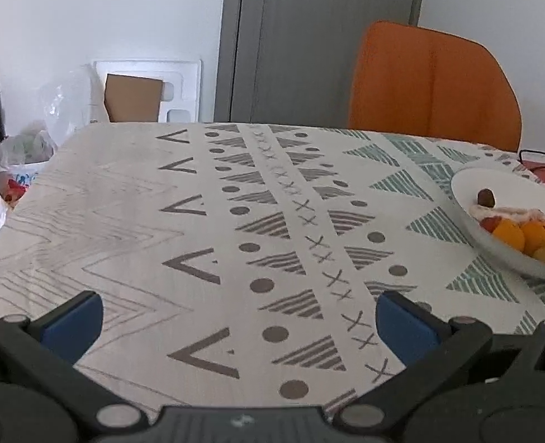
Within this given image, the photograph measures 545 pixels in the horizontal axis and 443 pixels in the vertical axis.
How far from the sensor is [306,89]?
1.784m

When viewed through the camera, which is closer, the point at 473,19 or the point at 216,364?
the point at 216,364

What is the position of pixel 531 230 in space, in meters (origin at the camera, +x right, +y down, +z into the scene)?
(0.276, 0.013, 0.380)

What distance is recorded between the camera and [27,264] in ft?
0.951

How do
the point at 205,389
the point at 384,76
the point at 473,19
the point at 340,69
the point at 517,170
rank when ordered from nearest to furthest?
the point at 205,389, the point at 517,170, the point at 384,76, the point at 473,19, the point at 340,69

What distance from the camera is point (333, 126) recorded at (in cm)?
190.4

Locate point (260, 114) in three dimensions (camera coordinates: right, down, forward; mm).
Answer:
(-52, -476, 1815)

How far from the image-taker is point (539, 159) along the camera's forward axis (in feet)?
2.340

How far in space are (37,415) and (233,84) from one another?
1.780 meters

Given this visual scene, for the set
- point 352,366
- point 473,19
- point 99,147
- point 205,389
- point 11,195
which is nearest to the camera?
point 205,389

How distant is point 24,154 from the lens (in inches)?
56.50

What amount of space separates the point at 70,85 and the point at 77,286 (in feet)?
4.686

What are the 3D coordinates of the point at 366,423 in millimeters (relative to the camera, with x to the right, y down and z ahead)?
(16, 33, 61)

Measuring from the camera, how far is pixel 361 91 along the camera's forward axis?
0.776 meters

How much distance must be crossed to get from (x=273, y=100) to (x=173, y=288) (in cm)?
159.7

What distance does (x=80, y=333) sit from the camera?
0.112 meters

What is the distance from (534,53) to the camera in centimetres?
104.7

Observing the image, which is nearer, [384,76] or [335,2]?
[384,76]

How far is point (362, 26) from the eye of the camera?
1668 millimetres

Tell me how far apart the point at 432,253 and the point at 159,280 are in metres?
0.254

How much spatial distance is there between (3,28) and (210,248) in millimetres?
1703

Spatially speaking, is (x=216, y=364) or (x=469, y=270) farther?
(x=469, y=270)

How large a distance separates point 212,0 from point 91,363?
161.2cm
